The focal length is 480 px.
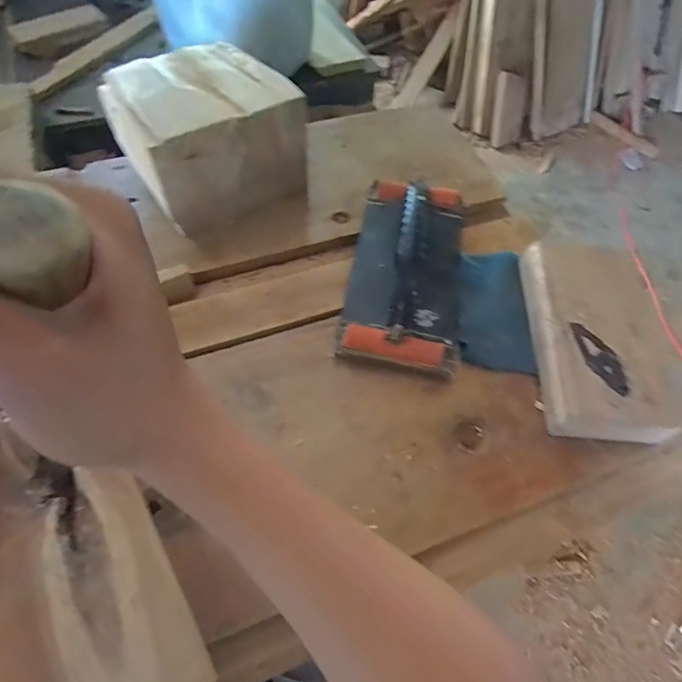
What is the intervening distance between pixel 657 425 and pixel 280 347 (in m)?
0.30

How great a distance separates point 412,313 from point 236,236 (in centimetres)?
20.0

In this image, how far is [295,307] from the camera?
43.0cm

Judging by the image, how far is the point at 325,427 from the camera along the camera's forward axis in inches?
14.44

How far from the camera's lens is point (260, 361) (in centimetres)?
40.0

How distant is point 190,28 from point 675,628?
1.51 meters

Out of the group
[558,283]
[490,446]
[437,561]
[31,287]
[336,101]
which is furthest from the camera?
[336,101]

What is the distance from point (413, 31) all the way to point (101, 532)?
2665 millimetres

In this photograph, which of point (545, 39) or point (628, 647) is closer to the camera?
point (628, 647)

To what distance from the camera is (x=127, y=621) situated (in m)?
0.27

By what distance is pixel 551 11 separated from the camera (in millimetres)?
1983

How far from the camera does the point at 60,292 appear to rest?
5.05 inches

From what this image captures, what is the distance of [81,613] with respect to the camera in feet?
0.89

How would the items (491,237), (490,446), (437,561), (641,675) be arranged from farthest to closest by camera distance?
(641,675) > (491,237) > (490,446) > (437,561)

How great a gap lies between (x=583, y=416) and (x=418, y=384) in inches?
4.86

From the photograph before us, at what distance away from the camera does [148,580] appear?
0.28 meters

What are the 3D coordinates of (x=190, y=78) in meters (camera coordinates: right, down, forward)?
(-0.143, -0.250, 0.455)

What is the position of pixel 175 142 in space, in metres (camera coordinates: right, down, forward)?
(-0.136, -0.162, 0.390)

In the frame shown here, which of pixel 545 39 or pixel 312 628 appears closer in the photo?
pixel 312 628

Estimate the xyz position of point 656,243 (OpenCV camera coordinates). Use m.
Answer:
(1.207, -0.375, 1.824)

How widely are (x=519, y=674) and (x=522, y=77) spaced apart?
7.673ft

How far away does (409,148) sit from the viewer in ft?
1.86

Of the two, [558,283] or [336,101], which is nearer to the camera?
[558,283]
